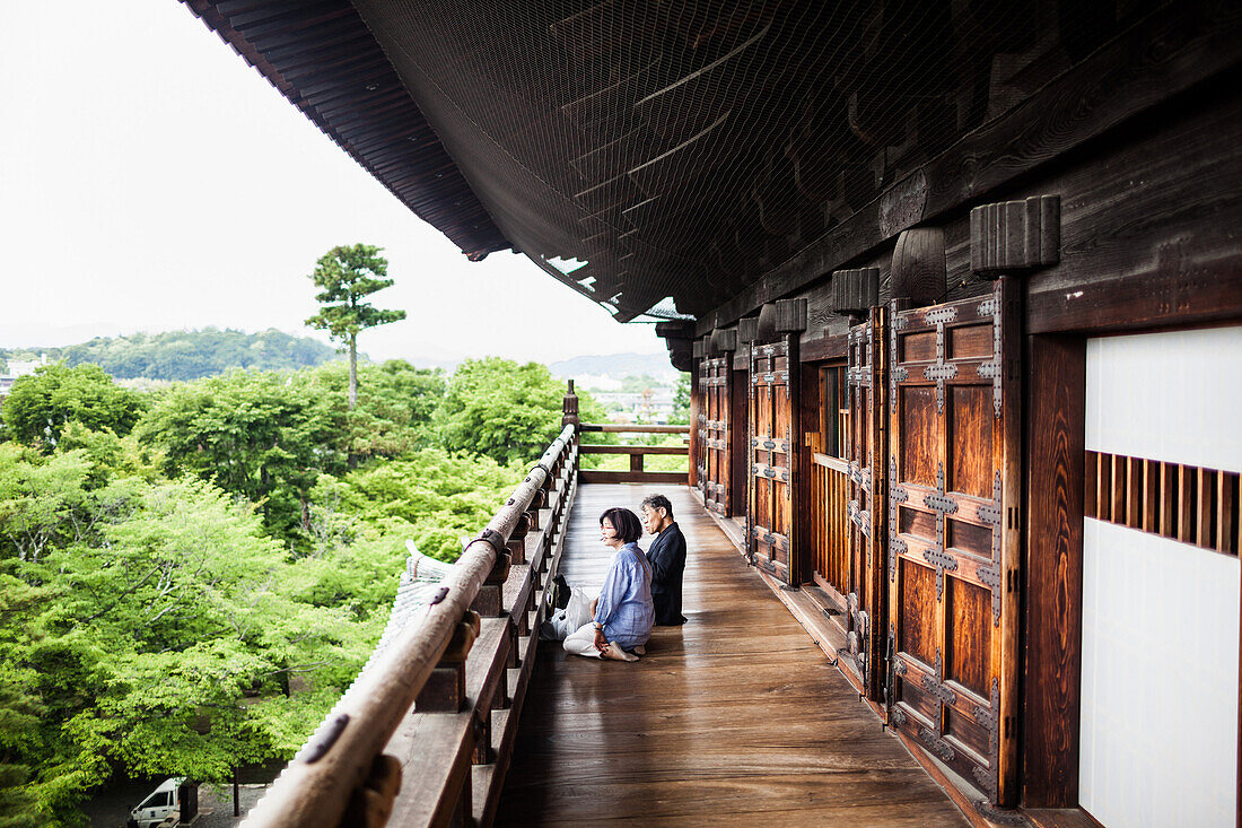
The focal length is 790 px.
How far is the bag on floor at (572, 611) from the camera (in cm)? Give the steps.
Endpoints: (580, 588), (550, 640)
Physical size ≈ 32.4 cm
Size in pixels = sqrt((580 - 550)^2 + (640 - 588)^2) = 60 px
Depth = focal length * physical size / size in pixels = 790 * 32.4 / 60 = 426.6 cm
